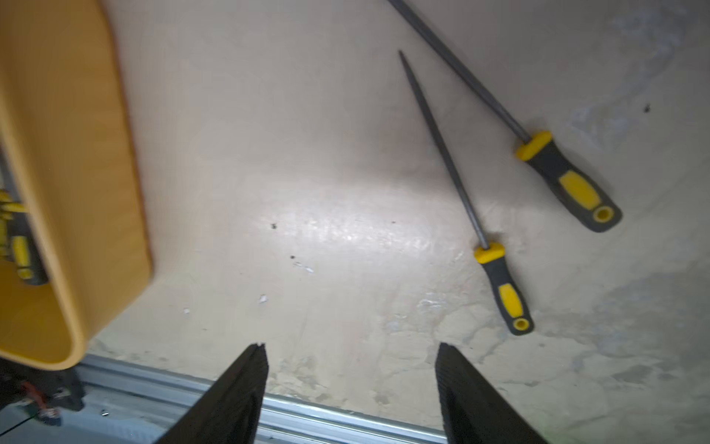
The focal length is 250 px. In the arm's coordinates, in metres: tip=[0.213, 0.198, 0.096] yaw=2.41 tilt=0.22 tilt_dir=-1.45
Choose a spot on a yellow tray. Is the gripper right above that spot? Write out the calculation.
Yellow tray: at (65, 133)
Where the gripper would land: (373, 257)
Error right in the image ≈ -0.159 m
Error up in the image ≈ 0.077 m
Image right, in the arm's axes = (cos(yaw), sin(yaw)) = (cos(2.41), sin(2.41)) = (-0.744, 0.668)
Image up, in the arm's axes = (-sin(yaw), cos(yaw)) = (-0.668, -0.744)
Move = error right × image right + error up × image up = -0.159 × (-0.744, 0.668) + 0.077 × (-0.668, -0.744) = (0.067, -0.164) m
New position = tip + move = (0.213, 0.198) + (0.067, -0.164) = (0.280, 0.034) m
Distance to move = √(0.067² + (-0.164)²) = 0.177 m
Lined up (within 0.02 m)? 0.177 ≥ 0.02, so no
